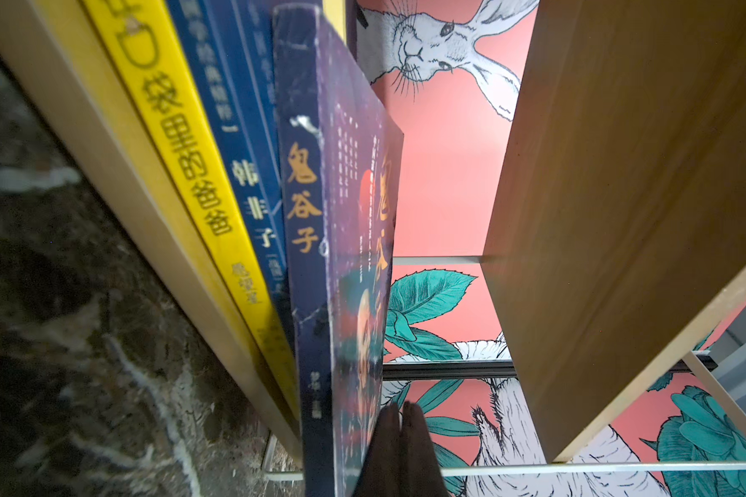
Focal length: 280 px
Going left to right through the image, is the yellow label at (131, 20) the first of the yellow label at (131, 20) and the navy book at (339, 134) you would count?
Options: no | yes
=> yes
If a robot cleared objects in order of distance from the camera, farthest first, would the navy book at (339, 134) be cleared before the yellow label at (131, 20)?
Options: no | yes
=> yes
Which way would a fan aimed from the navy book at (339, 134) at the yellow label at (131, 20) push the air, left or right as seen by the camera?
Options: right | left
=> left
